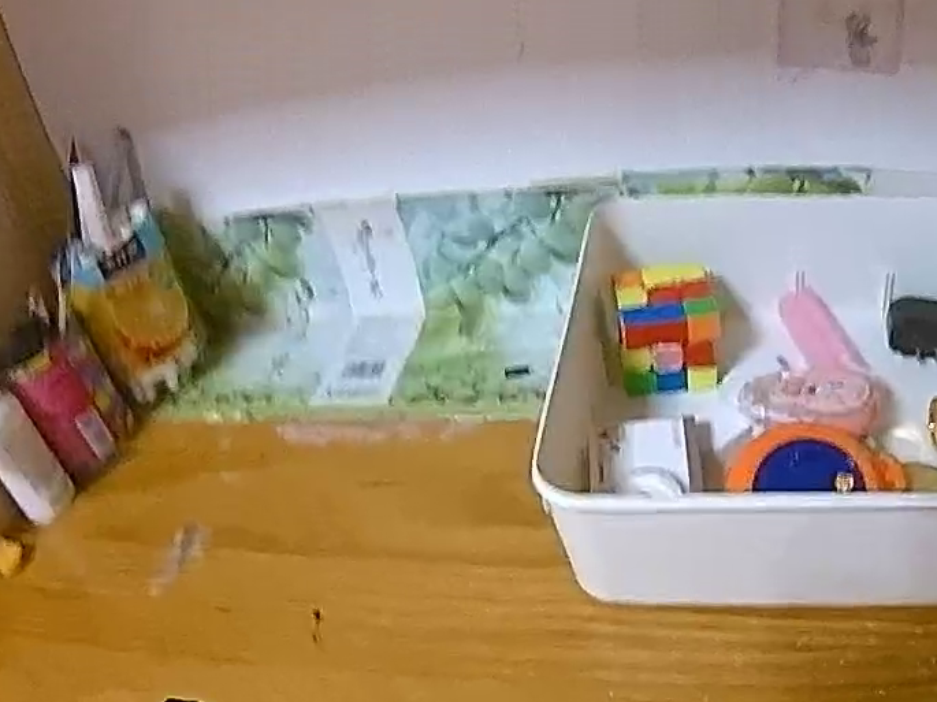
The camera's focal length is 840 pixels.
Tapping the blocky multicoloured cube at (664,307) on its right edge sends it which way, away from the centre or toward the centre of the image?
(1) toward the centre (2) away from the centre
1
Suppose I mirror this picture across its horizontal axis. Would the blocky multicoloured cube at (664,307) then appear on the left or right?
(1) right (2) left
1
